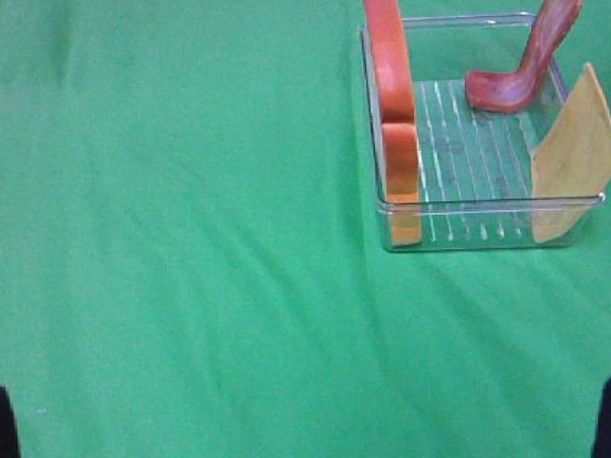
### depth check: the spot at <278, 439> beyond the spot at <490, 287>?
[A] Yes [B] No
B

### In three-dimensional space, how far apart are the spot at <384, 360> and the spot at <280, 441>?
[A] 5 centimetres [B] 8 centimetres
B

### Depth of the spot at <191, 415> from the viewer?
[A] 72 centimetres [B] 21 centimetres [C] 39 centimetres [D] 11 centimetres
C

### Pick the nearer of the spot at <309, 106> and the spot at <254, 389>.
[A] the spot at <309, 106> [B] the spot at <254, 389>
B

### the camera and the spot at <280, 441> more than 90 centimetres apart?
[A] No [B] Yes
A

### Is the spot at <384, 360> nearer than 22 centimetres to the camera or not?
[A] Yes [B] No
B

